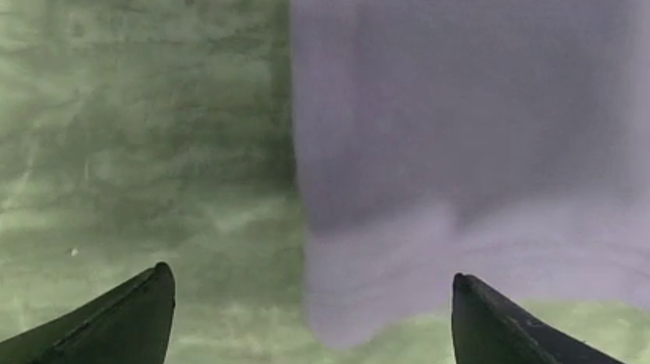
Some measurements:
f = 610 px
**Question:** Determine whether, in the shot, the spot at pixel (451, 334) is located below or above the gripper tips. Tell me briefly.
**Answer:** In the shot, the spot at pixel (451, 334) is below the gripper tips.

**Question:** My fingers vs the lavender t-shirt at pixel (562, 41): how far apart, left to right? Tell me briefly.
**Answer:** About 0.055 metres right.

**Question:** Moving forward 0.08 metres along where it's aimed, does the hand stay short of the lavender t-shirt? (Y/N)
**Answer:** N

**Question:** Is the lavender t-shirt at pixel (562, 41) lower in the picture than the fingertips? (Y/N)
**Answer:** N.

